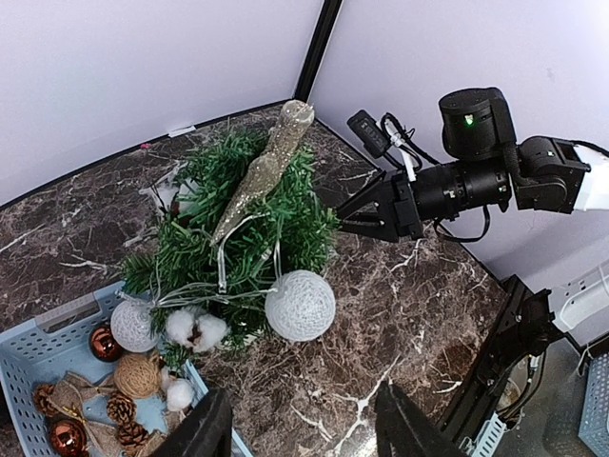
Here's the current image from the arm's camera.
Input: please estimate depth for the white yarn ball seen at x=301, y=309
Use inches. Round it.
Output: About 8 inches from the camera.
